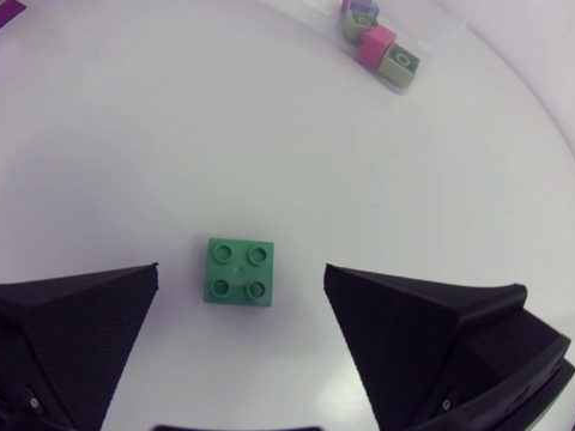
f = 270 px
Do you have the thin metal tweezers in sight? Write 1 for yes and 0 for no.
0

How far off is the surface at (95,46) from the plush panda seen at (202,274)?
not found

What's the distance from my viewpoint to the surface at (50,252)?
0.120 meters

At what distance from the camera does the surface at (133,34) appear?
0.190 meters

Find a green brick and give the pixel.
(238,272)

